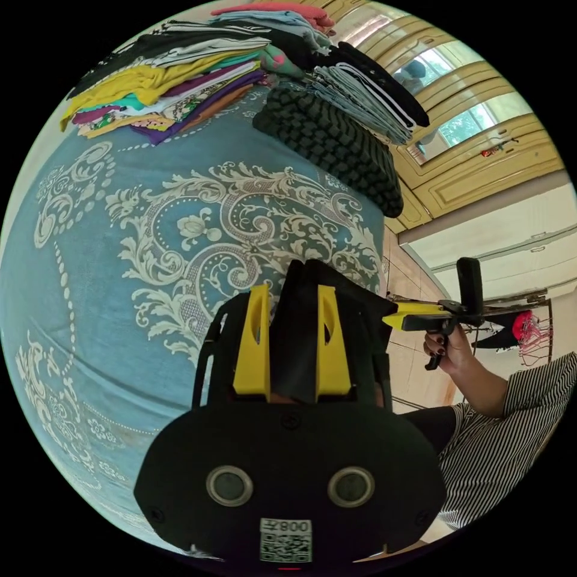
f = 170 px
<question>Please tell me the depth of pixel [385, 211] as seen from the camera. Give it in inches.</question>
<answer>22.2</answer>
